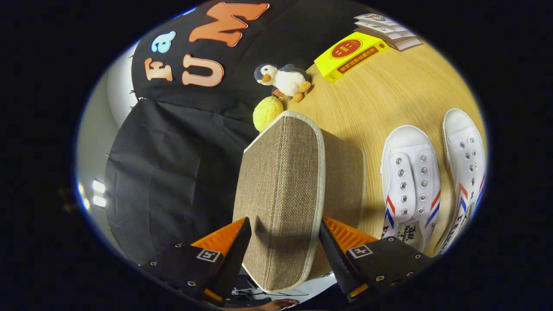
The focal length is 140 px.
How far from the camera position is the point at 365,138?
0.799ft

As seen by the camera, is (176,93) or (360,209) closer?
(360,209)

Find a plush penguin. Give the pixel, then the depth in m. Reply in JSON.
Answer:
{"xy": [283, 79], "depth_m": 0.444}

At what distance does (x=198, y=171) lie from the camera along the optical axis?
0.977 m

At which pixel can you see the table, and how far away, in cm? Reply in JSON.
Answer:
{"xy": [388, 95], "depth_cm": 19.7}

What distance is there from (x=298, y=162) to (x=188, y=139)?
1.165 m

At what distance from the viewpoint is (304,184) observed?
0.131 metres

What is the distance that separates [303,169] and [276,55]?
763 millimetres

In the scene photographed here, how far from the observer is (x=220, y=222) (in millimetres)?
959

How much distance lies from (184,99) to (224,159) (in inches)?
28.58

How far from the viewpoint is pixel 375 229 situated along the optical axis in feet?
0.563

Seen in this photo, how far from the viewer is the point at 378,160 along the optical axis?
0.689ft

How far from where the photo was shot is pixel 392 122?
191 millimetres

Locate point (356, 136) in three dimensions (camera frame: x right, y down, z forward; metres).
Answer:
(0.157, -0.060, 0.265)

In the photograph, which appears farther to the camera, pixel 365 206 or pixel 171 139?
pixel 171 139

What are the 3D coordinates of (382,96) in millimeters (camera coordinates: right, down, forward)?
(213, -155, 211)

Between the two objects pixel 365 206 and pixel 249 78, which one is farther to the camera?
pixel 249 78

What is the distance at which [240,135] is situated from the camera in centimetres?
112.9

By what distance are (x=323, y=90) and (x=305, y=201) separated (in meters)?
0.424
